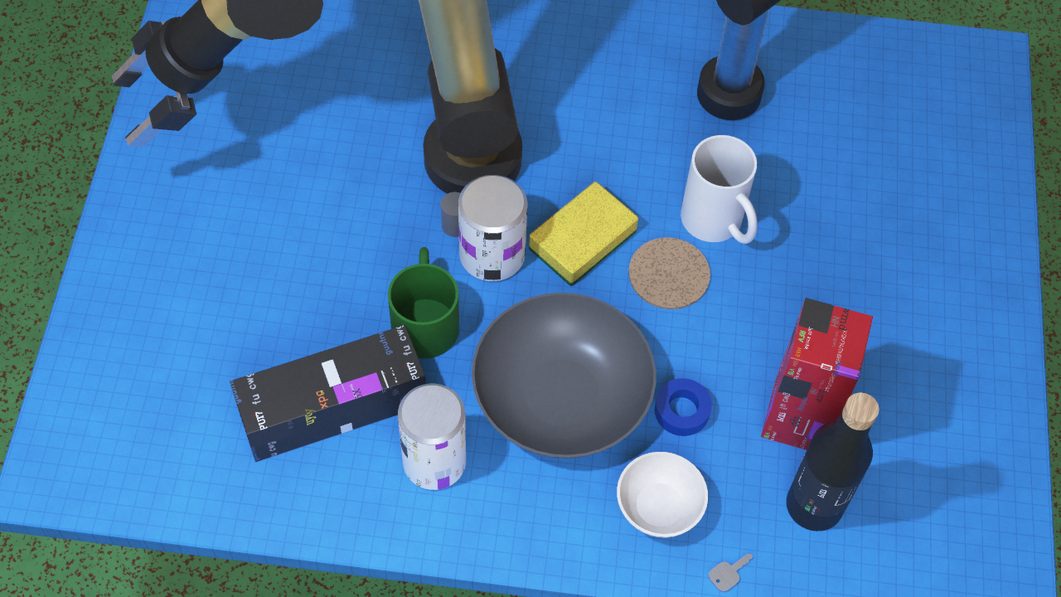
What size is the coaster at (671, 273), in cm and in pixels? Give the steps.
Physical size ~ 9.1 cm
Endpoints: (628, 273), (709, 273)
Size in pixels = 709 - 628 = 81 px
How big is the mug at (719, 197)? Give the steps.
Physical size ~ 12.3 cm
Endpoints: (719, 135), (719, 241)
Size in pixels = 241 - 135 = 106 px
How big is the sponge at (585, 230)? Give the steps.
Physical size ~ 11.3 cm
Endpoints: (546, 264), (620, 201)
Size in pixels = sqrt((620 - 546)**2 + (264 - 201)**2) = 97 px
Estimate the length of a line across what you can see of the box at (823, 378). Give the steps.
Physical size ~ 7.3 cm
Endpoints: (781, 366), (854, 387)
Size in pixels = sqrt((854 - 781)**2 + (387 - 366)**2) = 76 px
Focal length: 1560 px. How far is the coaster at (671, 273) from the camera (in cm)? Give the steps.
Distance from the camera = focal length * physical size / size in pixels = 1560 * 9.1 / 81 = 175.3 cm
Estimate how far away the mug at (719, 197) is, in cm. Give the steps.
Distance from the camera = focal length * physical size / size in pixels = 1560 * 12.3 / 106 = 181.0 cm
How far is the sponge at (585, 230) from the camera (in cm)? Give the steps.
Distance from the camera = focal length * physical size / size in pixels = 1560 * 11.3 / 97 = 181.7 cm
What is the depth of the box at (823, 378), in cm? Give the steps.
Distance from the camera = focal length * physical size / size in pixels = 1560 * 7.3 / 76 = 149.8 cm
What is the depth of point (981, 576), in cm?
158.3
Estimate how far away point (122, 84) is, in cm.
163.8
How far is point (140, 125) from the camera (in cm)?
159.6
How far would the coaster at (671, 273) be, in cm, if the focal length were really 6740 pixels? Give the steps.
Distance from the camera = focal length * physical size / size in pixels = 6740 * 9.1 / 81 = 757.2 cm
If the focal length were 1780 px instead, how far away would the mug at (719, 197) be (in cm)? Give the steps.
Distance from the camera = focal length * physical size / size in pixels = 1780 * 12.3 / 106 = 206.5 cm
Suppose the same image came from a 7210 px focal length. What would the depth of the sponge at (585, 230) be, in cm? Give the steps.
Distance from the camera = focal length * physical size / size in pixels = 7210 * 11.3 / 97 = 839.9 cm
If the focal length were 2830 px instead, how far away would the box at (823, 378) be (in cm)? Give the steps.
Distance from the camera = focal length * physical size / size in pixels = 2830 * 7.3 / 76 = 271.8 cm
